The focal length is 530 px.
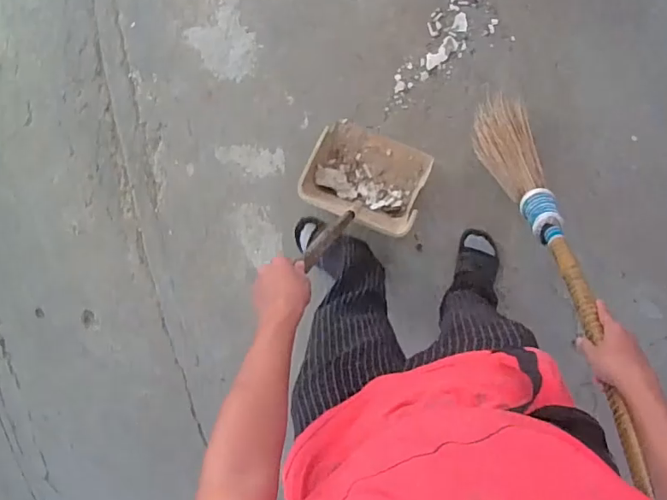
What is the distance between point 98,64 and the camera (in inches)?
59.08

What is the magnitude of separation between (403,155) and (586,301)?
68.6cm

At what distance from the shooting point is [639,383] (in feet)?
1.61

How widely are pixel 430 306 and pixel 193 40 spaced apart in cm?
99.8

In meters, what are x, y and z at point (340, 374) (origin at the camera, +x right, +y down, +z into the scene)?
(0.008, 0.166, 0.692)

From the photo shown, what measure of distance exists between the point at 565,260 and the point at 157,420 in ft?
4.57

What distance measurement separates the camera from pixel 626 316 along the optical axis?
128.2 centimetres

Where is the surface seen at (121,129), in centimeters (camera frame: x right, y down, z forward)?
(-66.3, -35.6, 150.9)

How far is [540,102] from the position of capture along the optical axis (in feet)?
4.17

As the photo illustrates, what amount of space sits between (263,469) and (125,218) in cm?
127.8

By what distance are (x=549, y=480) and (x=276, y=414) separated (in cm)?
26.6

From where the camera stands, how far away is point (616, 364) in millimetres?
534

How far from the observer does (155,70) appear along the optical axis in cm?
145.1

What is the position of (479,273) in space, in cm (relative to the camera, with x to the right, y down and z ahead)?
(36.7, 6.4, 129.9)

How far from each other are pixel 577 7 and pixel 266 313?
1202mm

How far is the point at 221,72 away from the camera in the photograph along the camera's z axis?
4.539 feet

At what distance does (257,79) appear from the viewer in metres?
1.39

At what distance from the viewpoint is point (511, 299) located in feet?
4.32
